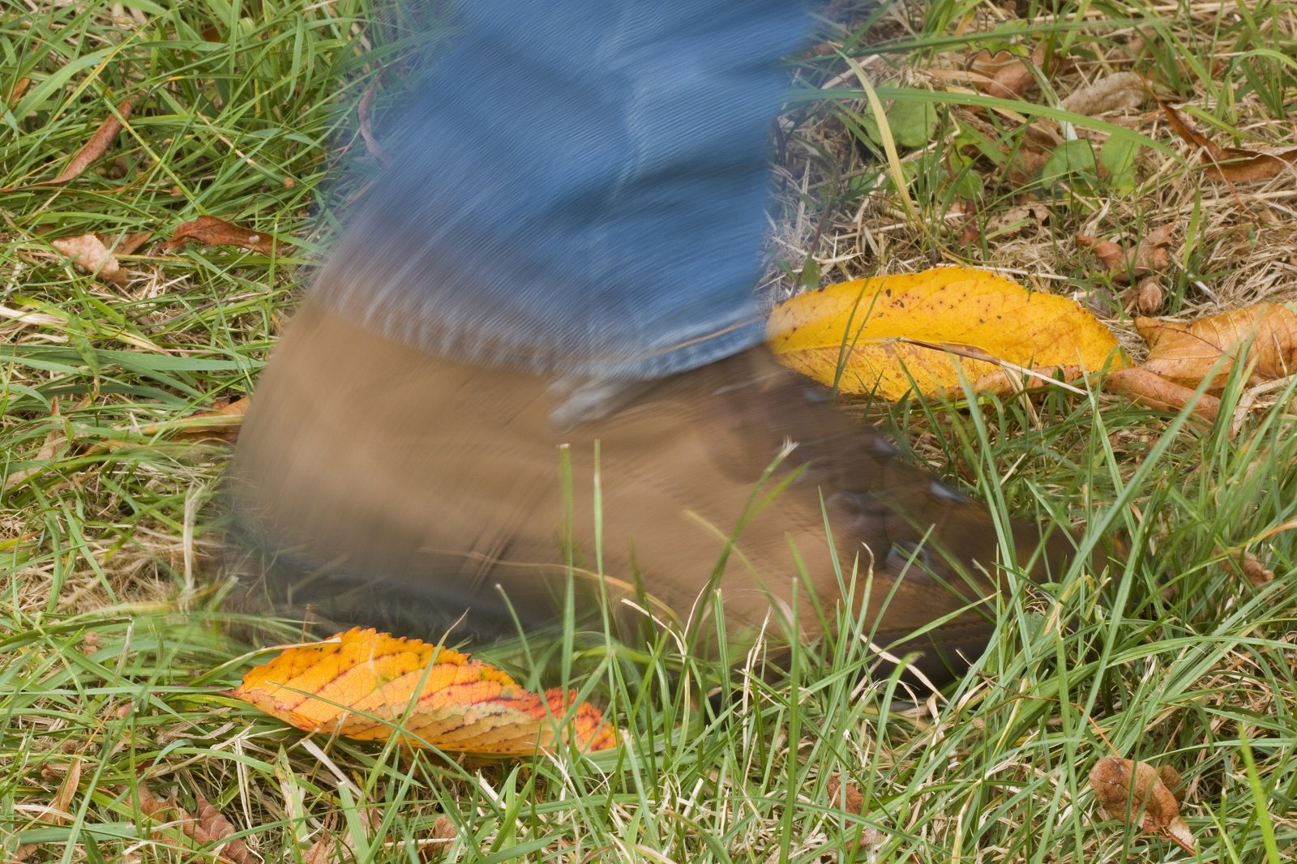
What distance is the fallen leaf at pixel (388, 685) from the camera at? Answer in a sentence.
The fallen leaf at pixel (388, 685) lies at roughly 61.8 centimetres from the camera.
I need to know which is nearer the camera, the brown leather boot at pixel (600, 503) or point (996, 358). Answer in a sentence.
Of the brown leather boot at pixel (600, 503) and point (996, 358), the camera is closer to the brown leather boot at pixel (600, 503).
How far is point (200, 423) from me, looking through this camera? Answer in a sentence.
The camera sees point (200, 423) at a depth of 76.5 centimetres.
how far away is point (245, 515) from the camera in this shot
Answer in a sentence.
From the lens, point (245, 515) is about 69.6 centimetres away.
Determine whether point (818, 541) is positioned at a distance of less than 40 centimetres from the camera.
no
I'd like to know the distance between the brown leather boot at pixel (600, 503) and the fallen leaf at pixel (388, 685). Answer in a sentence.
The vector from the brown leather boot at pixel (600, 503) to the fallen leaf at pixel (388, 685) has a length of 8.9 centimetres.
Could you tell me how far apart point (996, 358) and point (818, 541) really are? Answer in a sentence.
The real-world distance between point (996, 358) and point (818, 541) is approximately 15.3 centimetres.
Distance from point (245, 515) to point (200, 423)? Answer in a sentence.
The segment joining point (200, 423) and point (245, 515) has a length of 8.3 centimetres.
